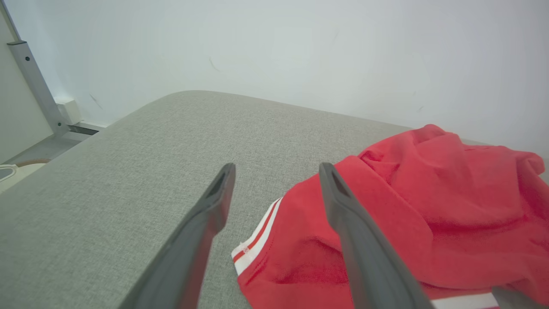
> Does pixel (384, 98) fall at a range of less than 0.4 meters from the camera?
no
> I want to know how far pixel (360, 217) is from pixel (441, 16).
0.596 meters
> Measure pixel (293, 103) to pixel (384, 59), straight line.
0.248 meters
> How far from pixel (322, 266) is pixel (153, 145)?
0.249 meters
